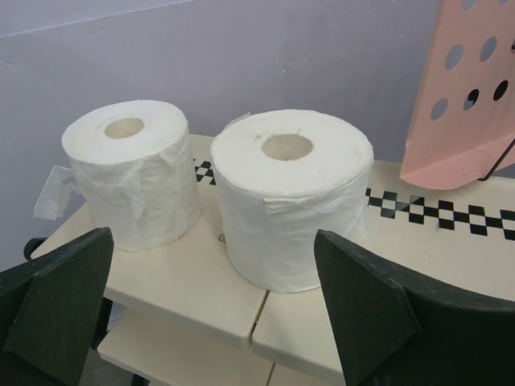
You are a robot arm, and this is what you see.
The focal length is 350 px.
To group a napkin with the pink perforated music stand at (483,92), which side of the photo, right or left, should it be placed on? right
Camera's-eye view: which sideways move, left or right, would risk hitting the plain white paper towel roll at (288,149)? right
